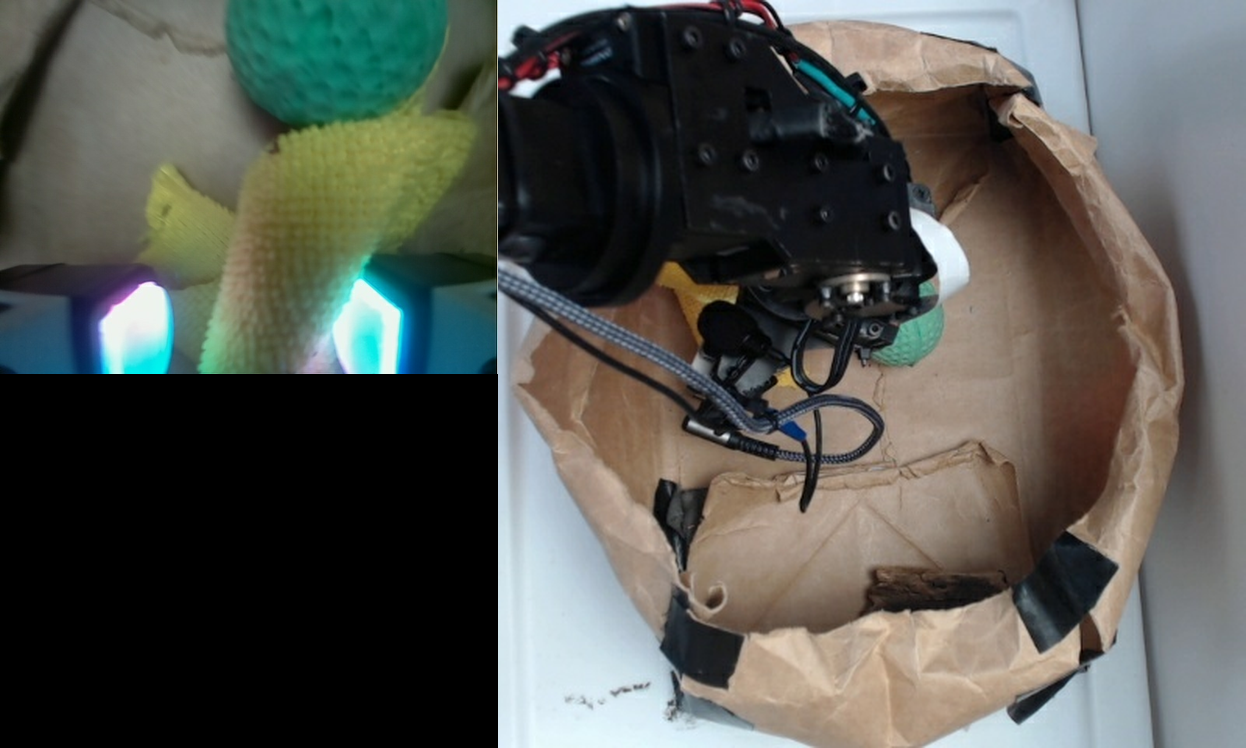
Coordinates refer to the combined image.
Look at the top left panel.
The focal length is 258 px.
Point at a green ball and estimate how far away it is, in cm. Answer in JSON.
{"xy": [334, 54], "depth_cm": 4.0}
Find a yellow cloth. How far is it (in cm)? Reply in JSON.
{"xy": [310, 234], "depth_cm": 5.8}
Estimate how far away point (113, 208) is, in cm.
7.3
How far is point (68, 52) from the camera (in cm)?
6.4
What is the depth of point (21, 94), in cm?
6.5
